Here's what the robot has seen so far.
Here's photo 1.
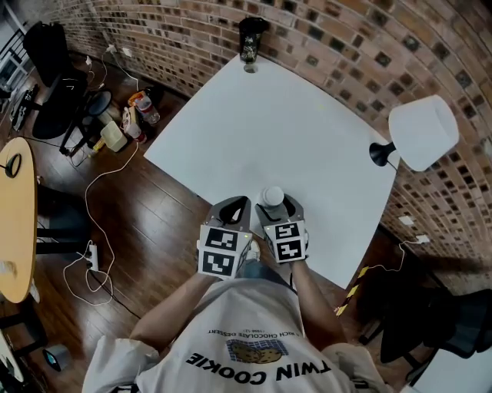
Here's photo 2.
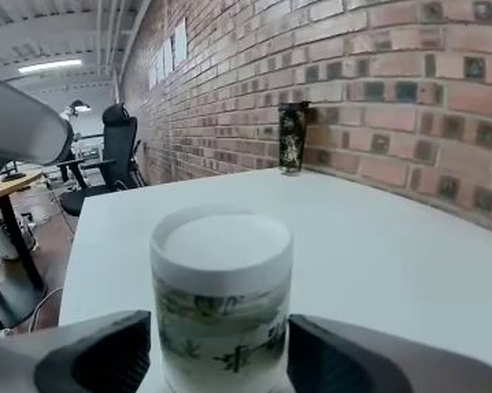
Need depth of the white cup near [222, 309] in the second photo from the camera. The estimated depth of the white cup near [222, 309] in the second photo from the camera is 0.075 metres.
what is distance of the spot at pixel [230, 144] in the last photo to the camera Along the camera's viewing axis, the spot at pixel [230, 144] in the last photo is 0.976 metres out.
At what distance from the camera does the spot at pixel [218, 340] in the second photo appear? Measured from the camera, the spot at pixel [218, 340] in the second photo is 0.075 metres away.
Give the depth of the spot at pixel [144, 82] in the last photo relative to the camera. The camera is separated from the spot at pixel [144, 82] in the last photo by 2.218 metres.
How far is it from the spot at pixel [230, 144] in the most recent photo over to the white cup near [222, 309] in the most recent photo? The actual distance between the spot at pixel [230, 144] in the most recent photo and the white cup near [222, 309] in the most recent photo is close to 0.951 metres.
